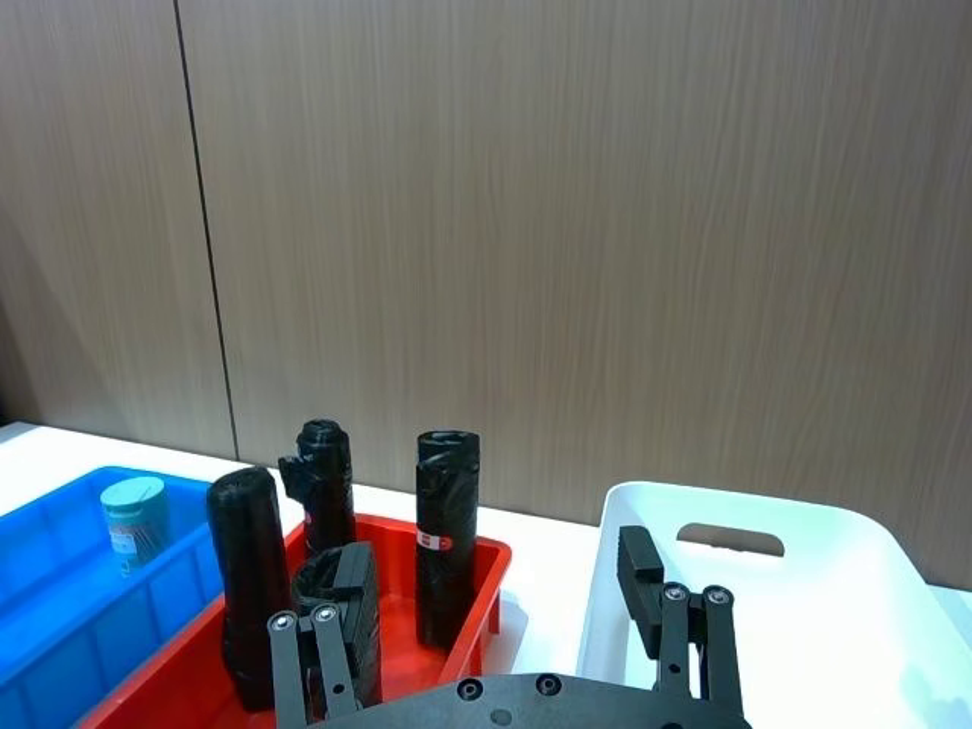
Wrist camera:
Is the black cylinder at x=447, y=470's width under 7.8 centimetres? Answer yes or no.
Answer:
yes
How long would the black cylinder at x=447, y=470 be if I held it up to a ruler (cm)?
Answer:
approximately 16.2 centimetres
In this picture, how far from the camera is the black cylinder at x=447, y=470 (cm)?
Answer:
approximately 41.4 centimetres
